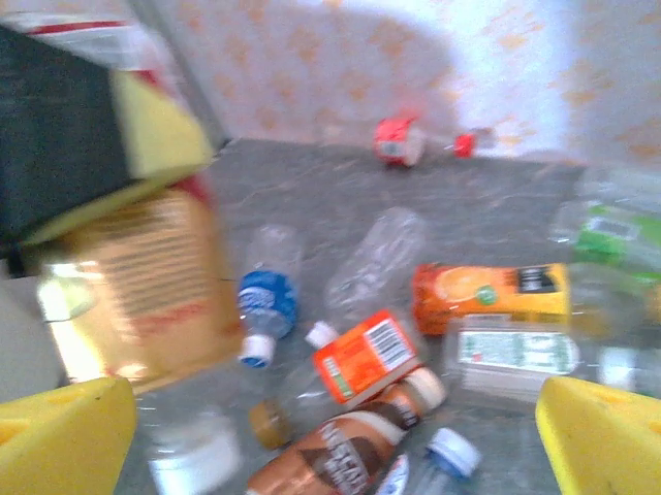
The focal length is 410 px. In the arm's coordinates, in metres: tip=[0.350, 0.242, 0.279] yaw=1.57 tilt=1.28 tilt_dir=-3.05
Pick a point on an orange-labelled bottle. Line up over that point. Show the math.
Orange-labelled bottle: pixel (367, 357)
Where the gripper would land: below the image
Error right in the image ≈ -0.032 m
Error up in the image ≈ 0.129 m
Image right, in the arm's axes = (cos(yaw), sin(yaw)) = (cos(1.57), sin(1.57)) = (0.001, 1.000)
Image up, in the arm's axes = (-sin(yaw), cos(yaw)) = (-1.000, 0.001)
Move = error right × image right + error up × image up = -0.032 × (0.001, 1.000) + 0.129 × (-1.000, 0.001) = (-0.129, -0.032) m
New position = tip + move = (0.350, 0.242) + (-0.129, -0.032) = (0.221, 0.210) m
Distance to move = √((-0.129)² + (-0.032)²) = 0.133 m
Lined up before moving (within 0.02 m)? 0.133 ≥ 0.02, so no
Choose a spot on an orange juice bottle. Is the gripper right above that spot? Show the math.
Orange juice bottle: pixel (491, 295)
Where the gripper would land: below the image
Error right in the image ≈ 0.075 m
Error up in the image ≈ 0.167 m
Image right, in the arm's axes = (cos(yaw), sin(yaw)) = (cos(1.57), sin(1.57)) = (0.001, 1.000)
Image up, in the arm's axes = (-sin(yaw), cos(yaw)) = (-1.000, 0.001)
Move = error right × image right + error up × image up = 0.075 × (0.001, 1.000) + 0.167 × (-1.000, 0.001) = (-0.167, 0.075) m
New position = tip + move = (0.350, 0.242) + (-0.167, 0.075) = (0.183, 0.317) m
Distance to move = √((-0.167)² + 0.075²) = 0.183 m
Lined up (within 0.02 m)? 0.183 ≥ 0.02, so no
